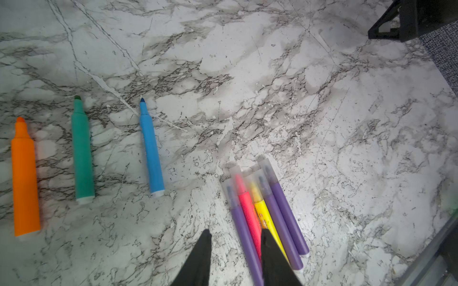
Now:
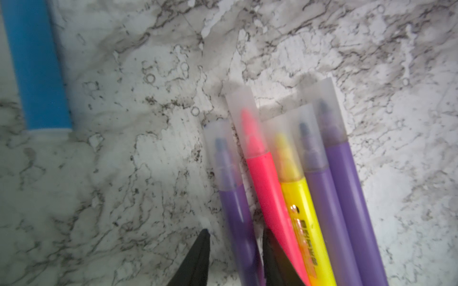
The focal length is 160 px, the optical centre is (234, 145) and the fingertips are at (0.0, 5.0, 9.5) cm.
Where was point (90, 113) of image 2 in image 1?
[171, 182]
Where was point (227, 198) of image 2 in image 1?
[234, 212]
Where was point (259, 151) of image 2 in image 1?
[242, 191]
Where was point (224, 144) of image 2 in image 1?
[231, 188]
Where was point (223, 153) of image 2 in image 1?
[231, 192]
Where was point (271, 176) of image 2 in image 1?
[249, 202]
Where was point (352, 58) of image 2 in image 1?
[277, 146]
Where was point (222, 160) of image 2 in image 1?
[231, 195]
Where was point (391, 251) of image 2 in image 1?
[313, 231]
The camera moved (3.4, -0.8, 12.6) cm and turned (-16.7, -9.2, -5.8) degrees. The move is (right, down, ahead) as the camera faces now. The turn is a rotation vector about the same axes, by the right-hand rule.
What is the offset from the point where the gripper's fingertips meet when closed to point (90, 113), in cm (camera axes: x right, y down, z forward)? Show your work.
Match in image 1: (171, 182)
Lens distortion: small
Without the rotation = (171, 182) rotated by (16.7, 9.2, 5.8) degrees = (199, 129)
Disparity in x = 199 − 90 = 109 px
Pixels from centre = 199 − 234 = -35 px
Depth = (focal length × move right − pixels from centre × move ahead) ÷ disparity = (160 × 3.4 − (-35) × 12.6) ÷ 109 = (544 − (-441)) ÷ 109 = 985 ÷ 109 = 9.0 cm
Right of the camera = (x − centre x) × depth ÷ focal length = (90 − 234) × 9.0 ÷ 160 = -8.1 cm
Down from the camera = (y − centre y) × depth ÷ focal length = (113 − 145) × 9.0 ÷ 160 = -1.8 cm
Offset = (right, down, depth) − fingertips = (-8.1, -1.8, 9.0) − (0.0, 5.0, 9.5) = (-8.1, -6.8, -0.5) cm
Between the fingers? no
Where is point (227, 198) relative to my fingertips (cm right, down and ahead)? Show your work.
Match in image 1: (234, 212)
Lens distortion: small, but non-square pixels can throw off triangulation
Depth by eye ≈ 9.1 cm
Right of the camera ≈ -0.4 cm
Down from the camera ≈ 2.8 cm
Offset = (right, down, depth) − fingertips = (-0.4, 2.8, 9.1) − (0.0, 5.0, 9.5) = (-0.4, -2.2, -0.4) cm
Between the fingers? no
